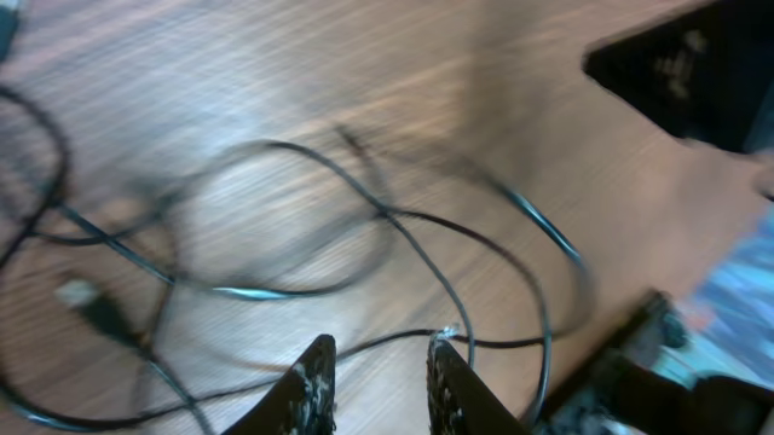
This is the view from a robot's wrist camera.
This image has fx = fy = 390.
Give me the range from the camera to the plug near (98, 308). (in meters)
That's 0.231 m.
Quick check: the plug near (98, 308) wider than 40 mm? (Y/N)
N.
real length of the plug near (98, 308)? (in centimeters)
Roughly 5.5 cm at its longest.
